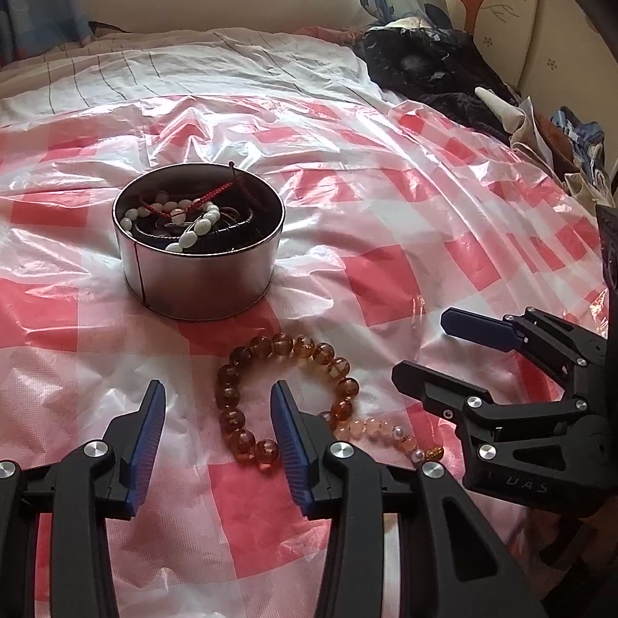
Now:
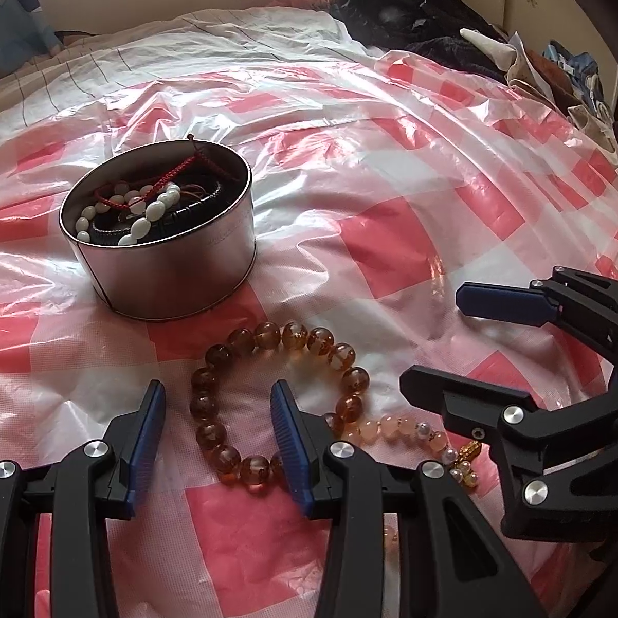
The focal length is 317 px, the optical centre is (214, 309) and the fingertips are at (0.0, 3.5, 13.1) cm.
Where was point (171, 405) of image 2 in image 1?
[199, 394]
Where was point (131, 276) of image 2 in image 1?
[174, 279]
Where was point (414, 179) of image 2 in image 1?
[411, 229]
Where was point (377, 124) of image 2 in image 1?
[385, 174]
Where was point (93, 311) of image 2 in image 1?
[128, 304]
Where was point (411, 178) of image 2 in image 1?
[408, 228]
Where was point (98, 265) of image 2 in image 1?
[146, 265]
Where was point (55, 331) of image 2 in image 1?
[98, 317]
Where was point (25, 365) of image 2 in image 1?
[71, 345]
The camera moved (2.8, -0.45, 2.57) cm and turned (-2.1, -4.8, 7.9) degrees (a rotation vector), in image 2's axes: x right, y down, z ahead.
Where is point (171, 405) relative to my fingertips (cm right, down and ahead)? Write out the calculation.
Same point in image 1: (199, 394)
Lens distortion: small
Without the rotation = (199, 394) rotated by (2.1, 4.8, -7.9) degrees = (236, 381)
Shift in x = 236 − 171 = 65 px
Pixels from centre = 236 − 214 = 22 px
Depth = (focal length × move right − pixels from centre × move ahead) ÷ shift = (317 × 2.8 − 22 × 2.57) ÷ 65 = (887.6 − 56.54) ÷ 65 = 831.06 ÷ 65 = 12.8 cm
Right of the camera = (x − centre x) × depth ÷ focal length = (171 − 214) × 12.8 ÷ 317 = -1.7 cm
Down from the camera = (y − centre y) × depth ÷ focal length = (405 − 309) × 12.8 ÷ 317 = 3.9 cm
From the fingertips = (right, down, depth) − fingertips = (-1.7, 3.9, 12.8) − (0.0, 3.5, 13.1) = (-1.7, 0.4, -0.3) cm
Would the fingertips close on that exact spot? yes
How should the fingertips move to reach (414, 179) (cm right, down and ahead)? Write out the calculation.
Same point in image 1: (411, 229)
Lens distortion: too large to triangulate
Depth by eye ≈ 17.5 cm
Right of the camera ≈ 13.9 cm
Down from the camera ≈ -9.1 cm
From the fingertips = (right, down, depth) − fingertips = (13.9, -9.1, 17.5) − (0.0, 3.5, 13.1) = (13.9, -12.6, 4.4) cm
Would the fingertips close on that exact spot? no
